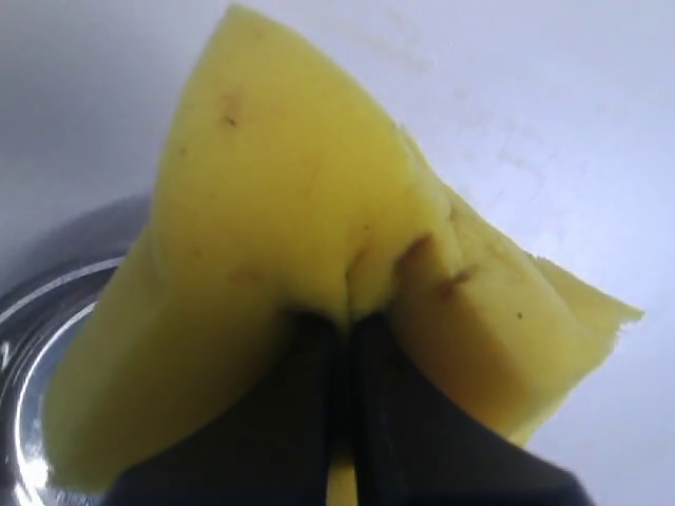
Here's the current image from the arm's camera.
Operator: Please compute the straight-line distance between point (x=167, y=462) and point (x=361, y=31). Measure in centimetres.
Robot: 23.5 cm.
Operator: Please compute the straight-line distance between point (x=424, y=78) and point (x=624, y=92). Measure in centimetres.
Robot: 11.2 cm.
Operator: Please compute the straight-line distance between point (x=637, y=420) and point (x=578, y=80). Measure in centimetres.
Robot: 20.7 cm.
